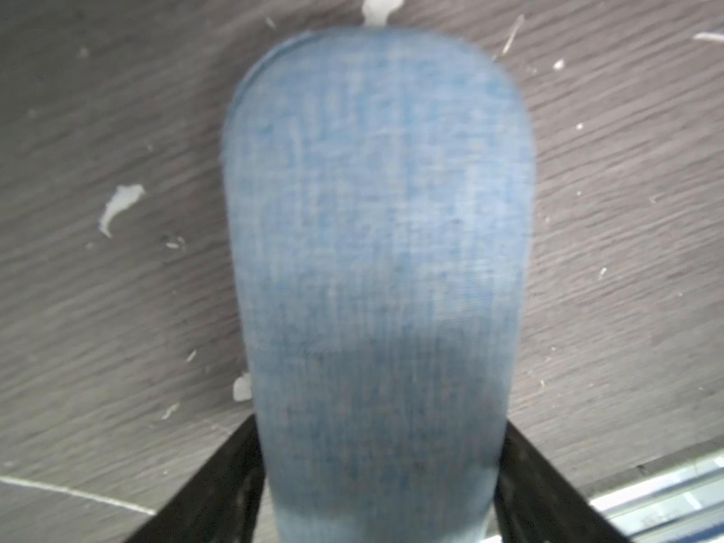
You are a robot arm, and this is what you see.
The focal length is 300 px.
Now find how far point x=717, y=219 is from point x=627, y=520.
Options: 23.8 cm | 14.8 cm
14.8 cm
how far is it point x=138, y=331 to point x=272, y=464
Options: 5.1 cm | 8.2 cm | 3.1 cm | 1.9 cm
5.1 cm
Which is further off, point x=652, y=316 or point x=272, y=464?
Options: point x=652, y=316 | point x=272, y=464
point x=652, y=316
Which is farther out, point x=717, y=219 or point x=627, y=520?
Options: point x=627, y=520 | point x=717, y=219
point x=627, y=520
Need depth of point x=138, y=331 from the camera.
Options: 15.8 cm | 8.6 cm
8.6 cm
What's the camera's distance to point x=691, y=200?
Options: 17.9 cm | 8.8 cm
8.8 cm
Distance from camera to point x=645, y=95: does it exceed 19 cm?
Options: No | Yes
No
Straight-line distance, point x=652, y=316 to point x=645, y=95?
Options: 4.6 cm | 3.0 cm | 7.0 cm | 2.0 cm
7.0 cm
